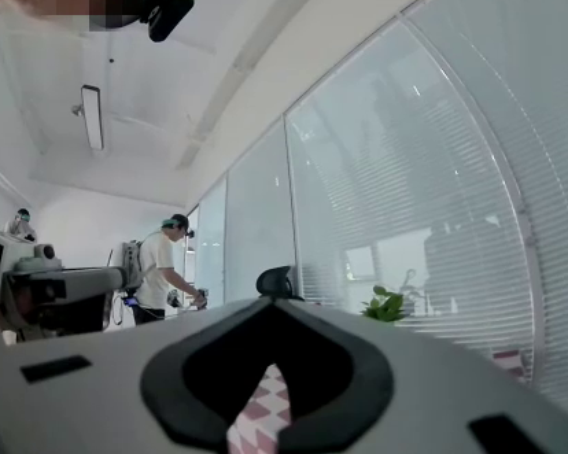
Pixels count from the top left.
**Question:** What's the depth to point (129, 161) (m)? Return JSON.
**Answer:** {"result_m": 3.41}

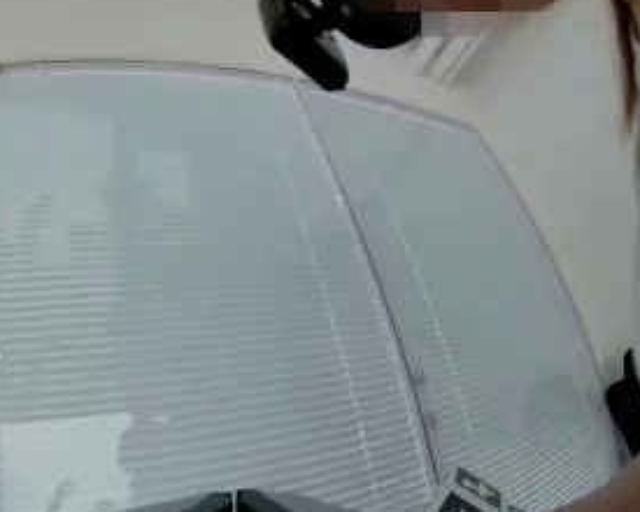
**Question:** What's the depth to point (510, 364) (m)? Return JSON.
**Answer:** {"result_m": 1.09}

